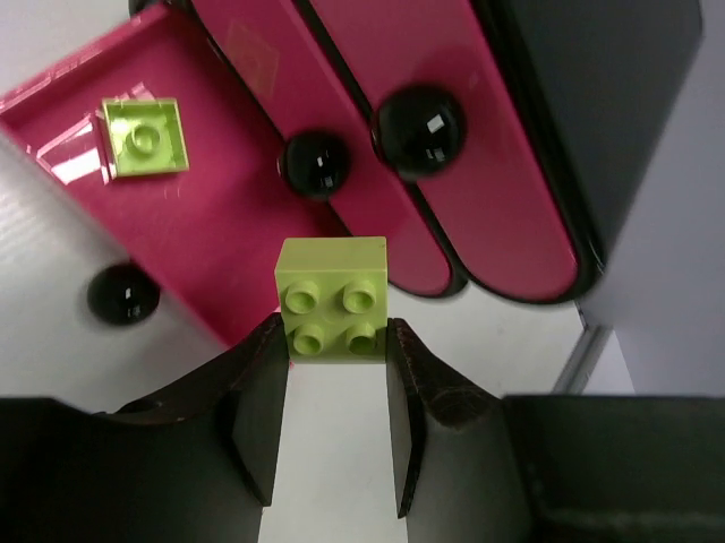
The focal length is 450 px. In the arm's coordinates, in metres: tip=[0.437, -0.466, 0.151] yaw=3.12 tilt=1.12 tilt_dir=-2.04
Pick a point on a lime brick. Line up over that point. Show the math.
Lime brick: pixel (331, 277)
Where the gripper would land: (338, 325)
Gap right in the picture: about -0.015 m
Gap up in the picture: about 0.015 m
Picture right, in the arm's axes = (cos(yaw), sin(yaw)) = (cos(3.12), sin(3.12)) = (-1.000, 0.022)
Picture up, in the arm's axes = (-sin(yaw), cos(yaw)) = (-0.022, -1.000)
Move = gap right * picture right + gap up * picture up = -0.015 * (-1.000, 0.022) + 0.015 * (-0.022, -1.000) = (0.015, -0.015) m
Goal = tip + move = (0.437, -0.466) + (0.015, -0.015) = (0.452, -0.481) m
Distance to move = sqrt(0.015^2 + (-0.015)^2) = 0.021 m
Lined up before moving (within 0.02 m)? 0.021 >= 0.02, so no
